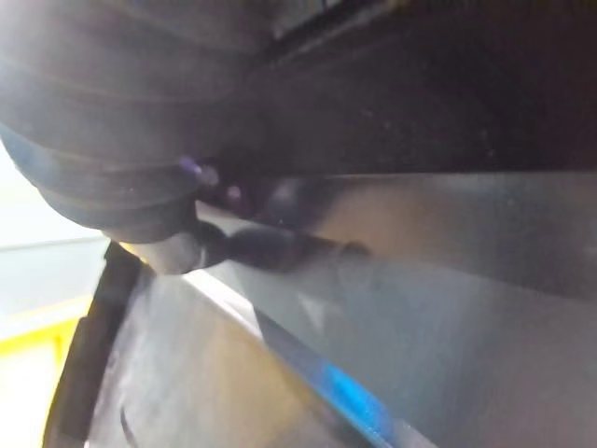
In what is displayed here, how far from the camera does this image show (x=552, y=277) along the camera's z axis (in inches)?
2.46

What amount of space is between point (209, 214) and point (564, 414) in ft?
0.428

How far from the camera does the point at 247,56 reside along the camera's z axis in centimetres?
5.6

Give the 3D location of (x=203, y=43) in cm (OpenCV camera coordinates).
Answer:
(-1.5, -3.3, 4.9)

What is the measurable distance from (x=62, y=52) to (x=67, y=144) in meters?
0.015

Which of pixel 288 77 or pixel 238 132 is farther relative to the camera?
pixel 238 132

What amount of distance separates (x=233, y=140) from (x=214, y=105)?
0.039 meters

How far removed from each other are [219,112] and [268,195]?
5.8 centimetres

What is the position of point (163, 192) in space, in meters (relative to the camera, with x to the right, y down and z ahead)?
(-0.033, -0.011, 0.072)

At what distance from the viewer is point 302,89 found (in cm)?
7.1

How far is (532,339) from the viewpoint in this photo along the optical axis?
6.9 centimetres

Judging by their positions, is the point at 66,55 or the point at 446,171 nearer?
the point at 66,55

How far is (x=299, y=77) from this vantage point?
64 mm

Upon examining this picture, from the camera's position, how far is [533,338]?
0.225ft

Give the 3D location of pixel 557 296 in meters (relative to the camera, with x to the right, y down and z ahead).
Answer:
(0.059, 0.013, 0.063)

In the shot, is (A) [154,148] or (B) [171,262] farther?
(B) [171,262]

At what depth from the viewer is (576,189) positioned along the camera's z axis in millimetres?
60

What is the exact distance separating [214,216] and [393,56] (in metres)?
0.093

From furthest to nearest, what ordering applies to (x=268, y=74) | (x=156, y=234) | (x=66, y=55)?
1. (x=156, y=234)
2. (x=268, y=74)
3. (x=66, y=55)

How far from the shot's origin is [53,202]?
0.217ft

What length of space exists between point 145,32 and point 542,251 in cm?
8.9

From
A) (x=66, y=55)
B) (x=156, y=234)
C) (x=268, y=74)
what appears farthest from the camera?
(x=156, y=234)

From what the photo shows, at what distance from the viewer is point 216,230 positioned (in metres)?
0.128
